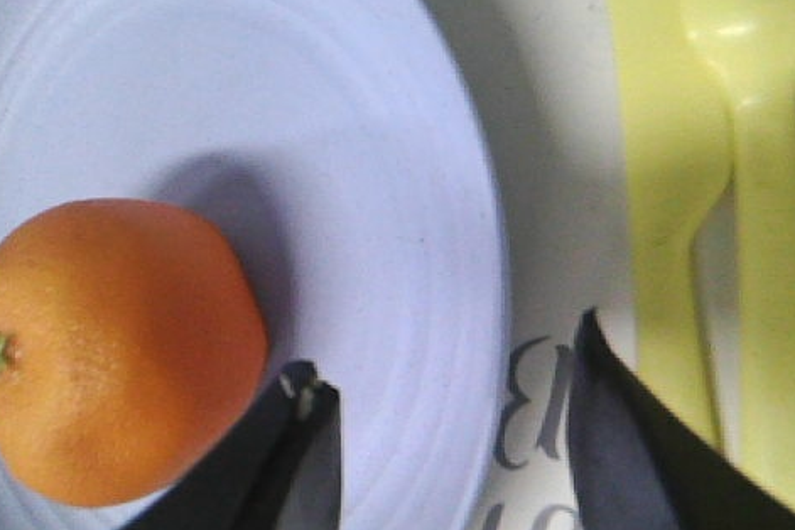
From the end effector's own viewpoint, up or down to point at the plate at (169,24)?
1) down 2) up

2

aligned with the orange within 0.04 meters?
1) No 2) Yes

1

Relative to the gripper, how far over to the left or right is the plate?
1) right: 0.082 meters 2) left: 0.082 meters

2

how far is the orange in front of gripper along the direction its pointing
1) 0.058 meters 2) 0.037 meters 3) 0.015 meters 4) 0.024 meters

1

